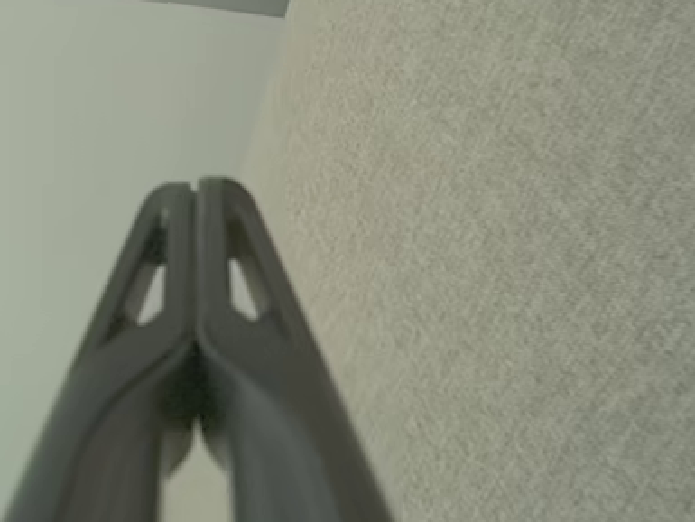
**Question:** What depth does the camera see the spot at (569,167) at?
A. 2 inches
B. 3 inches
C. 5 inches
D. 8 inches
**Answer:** D.

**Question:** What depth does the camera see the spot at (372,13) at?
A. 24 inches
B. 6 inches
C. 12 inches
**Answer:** C.

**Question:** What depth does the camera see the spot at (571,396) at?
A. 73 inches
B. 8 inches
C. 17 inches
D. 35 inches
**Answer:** B.

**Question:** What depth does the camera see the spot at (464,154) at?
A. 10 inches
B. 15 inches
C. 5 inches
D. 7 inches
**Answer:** A.

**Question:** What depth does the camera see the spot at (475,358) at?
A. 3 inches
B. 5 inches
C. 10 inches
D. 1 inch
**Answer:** C.

